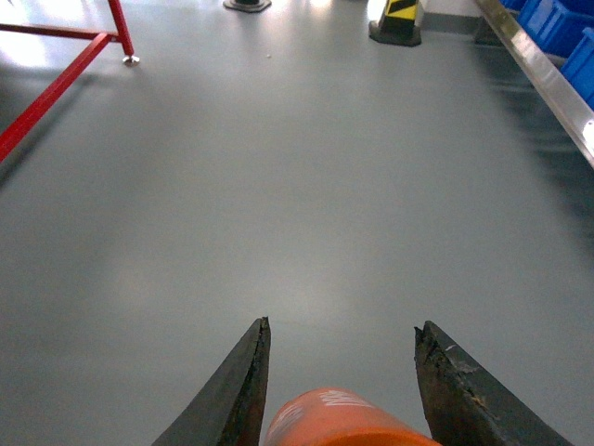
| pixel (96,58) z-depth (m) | 2.01 |
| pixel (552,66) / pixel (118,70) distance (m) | 2.06 |
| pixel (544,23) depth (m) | 1.66 |
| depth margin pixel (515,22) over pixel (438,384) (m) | 1.73 |
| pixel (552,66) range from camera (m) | 1.53 |
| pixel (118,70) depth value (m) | 1.95 |
